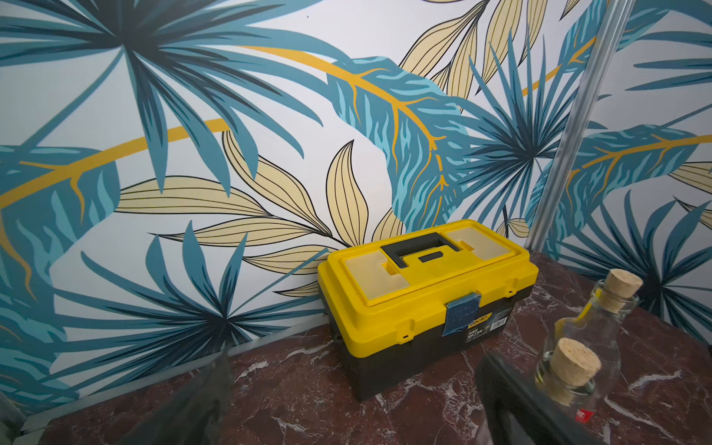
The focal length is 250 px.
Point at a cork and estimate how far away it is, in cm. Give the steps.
Position in the image: (624, 283)
Opposite edges: (610, 311), (628, 272)
Apparent size = √((628 - 610)² + (311 - 272)²) = 43 px
Actual size ≈ 3.9 cm
Distance = focal length · actual size / apparent size = 250 · 3.9 / 43 = 22.7 cm
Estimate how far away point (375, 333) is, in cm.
31.8
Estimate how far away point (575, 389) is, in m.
0.166
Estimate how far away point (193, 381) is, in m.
0.077
